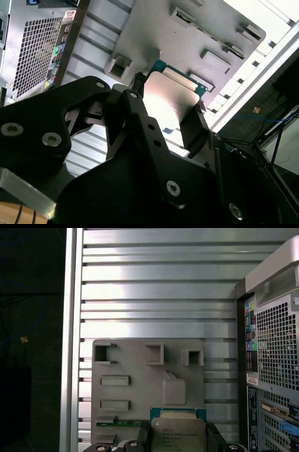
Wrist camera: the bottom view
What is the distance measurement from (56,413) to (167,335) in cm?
107.8

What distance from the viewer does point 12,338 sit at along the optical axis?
116.5 cm

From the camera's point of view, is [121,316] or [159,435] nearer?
[159,435]

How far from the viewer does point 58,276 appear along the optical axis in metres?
1.197

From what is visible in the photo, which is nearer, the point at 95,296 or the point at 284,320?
the point at 284,320

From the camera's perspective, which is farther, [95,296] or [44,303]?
[44,303]

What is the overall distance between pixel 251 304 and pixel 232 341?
79 millimetres

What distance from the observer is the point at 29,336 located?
45.90 inches

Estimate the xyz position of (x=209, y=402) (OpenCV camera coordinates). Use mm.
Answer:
(115, 116, 353)

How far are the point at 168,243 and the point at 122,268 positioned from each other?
10.7cm

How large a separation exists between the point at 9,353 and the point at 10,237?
784 millimetres

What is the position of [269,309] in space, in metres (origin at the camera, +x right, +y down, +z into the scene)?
(0.177, -0.048, 0.270)

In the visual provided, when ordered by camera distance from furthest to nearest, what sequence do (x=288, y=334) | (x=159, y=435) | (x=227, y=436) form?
(x=227, y=436) → (x=288, y=334) → (x=159, y=435)

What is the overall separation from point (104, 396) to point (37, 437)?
1088 millimetres

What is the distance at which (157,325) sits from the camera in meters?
0.365

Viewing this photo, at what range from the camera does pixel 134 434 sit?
0.347 m

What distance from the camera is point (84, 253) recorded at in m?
0.381

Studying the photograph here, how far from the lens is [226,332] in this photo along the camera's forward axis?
36.0 cm

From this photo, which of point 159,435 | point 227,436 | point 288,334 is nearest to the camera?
point 159,435

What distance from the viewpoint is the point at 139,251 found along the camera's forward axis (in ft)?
1.228

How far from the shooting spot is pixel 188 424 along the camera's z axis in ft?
0.397

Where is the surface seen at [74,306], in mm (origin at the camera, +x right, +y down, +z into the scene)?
(-153, -73, 375)

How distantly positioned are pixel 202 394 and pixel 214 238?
1.020 ft
